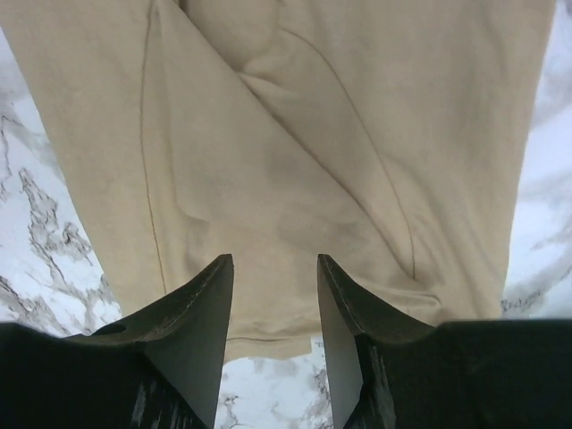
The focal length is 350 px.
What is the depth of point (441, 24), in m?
0.15
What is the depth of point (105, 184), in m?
0.21
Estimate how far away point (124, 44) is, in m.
0.17
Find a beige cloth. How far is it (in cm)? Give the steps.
Location: (273, 133)
Edge pixels: (66, 179), (517, 179)
Size in pixels = 517 − 66 = 451 px
Actual size ≈ 25.8 cm
Distance from the camera = focal length × actual size / size in pixels = 350 × 25.8 / 451 = 20.0 cm
